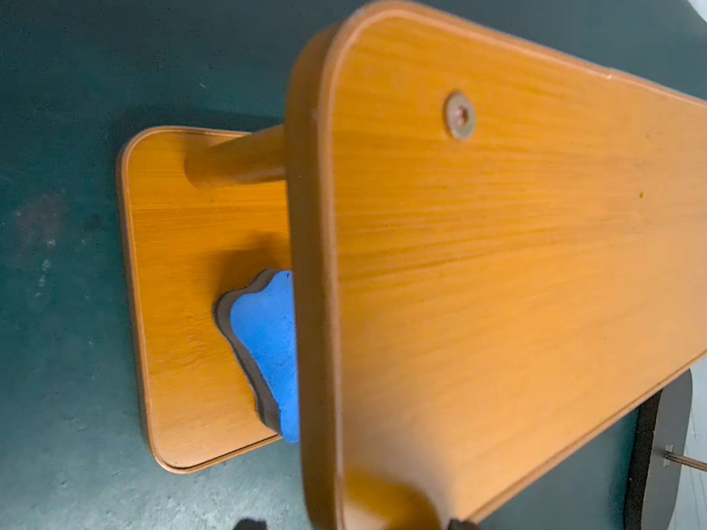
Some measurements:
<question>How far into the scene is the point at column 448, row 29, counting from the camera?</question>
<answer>roughly 8.4 cm</answer>
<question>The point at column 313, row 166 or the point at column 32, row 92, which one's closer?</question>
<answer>the point at column 313, row 166</answer>
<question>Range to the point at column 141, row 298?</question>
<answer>roughly 18.0 cm</answer>
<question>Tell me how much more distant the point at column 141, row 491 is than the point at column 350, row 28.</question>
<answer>roughly 11.5 cm</answer>
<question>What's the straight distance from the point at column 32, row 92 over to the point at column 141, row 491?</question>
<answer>roughly 14.9 cm</answer>
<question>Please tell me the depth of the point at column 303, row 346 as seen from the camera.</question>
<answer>roughly 7.8 cm</answer>
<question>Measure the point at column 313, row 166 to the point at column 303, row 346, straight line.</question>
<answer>roughly 2.8 cm</answer>
